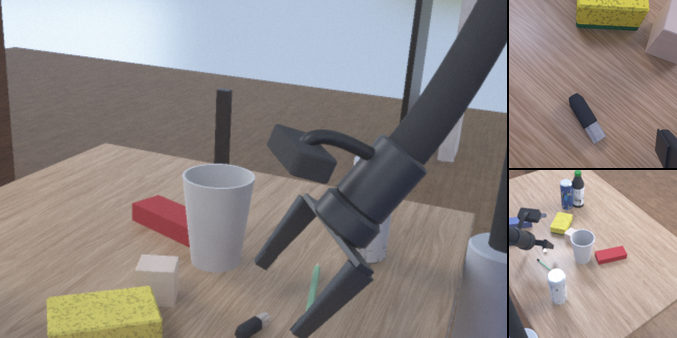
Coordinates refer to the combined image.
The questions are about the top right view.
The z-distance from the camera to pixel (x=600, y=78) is 19.4 centimeters.
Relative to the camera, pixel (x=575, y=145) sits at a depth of 17.2 centimeters.
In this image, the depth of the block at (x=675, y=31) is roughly 16.9 centimeters.
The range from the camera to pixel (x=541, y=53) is 19.5 centimeters.
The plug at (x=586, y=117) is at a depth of 16.7 centimeters.
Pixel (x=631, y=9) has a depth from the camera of 18.2 centimeters.
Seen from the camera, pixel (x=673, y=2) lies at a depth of 17.8 centimeters.
